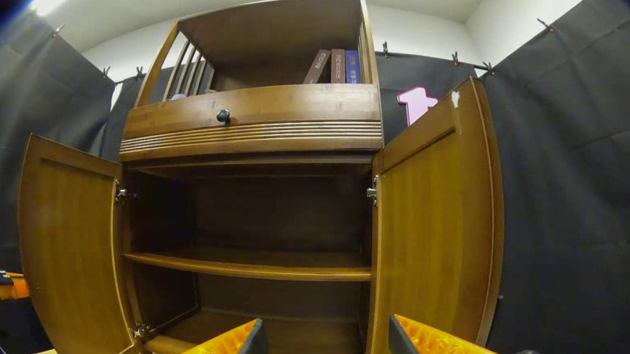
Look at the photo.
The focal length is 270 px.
Camera-to-dark knob at (x=221, y=116) range?
a) 1.36m
b) 0.80m
c) 0.27m
d) 0.47m
d)
Tell me the distance between the dark knob at (x=221, y=116) and the brown wooden shoe cabinet at (x=256, y=134).
a) 0.08m
b) 0.17m
a)
Estimate how far from the lens pixel (x=540, y=157) is.
a) 0.43m
b) 0.78m
b)
what is distance of the brown wooden shoe cabinet at (x=256, y=134) to the camera
a) 2.09m
b) 0.99m
c) 0.47m
c)
Which of pixel (x=500, y=87) and pixel (x=295, y=98) is at the greater distance from the camera?
a) pixel (x=295, y=98)
b) pixel (x=500, y=87)
b)
Depth difference? pixel (x=522, y=136) vs. pixel (x=401, y=216).
a) 0.31m
b) 0.57m
b)
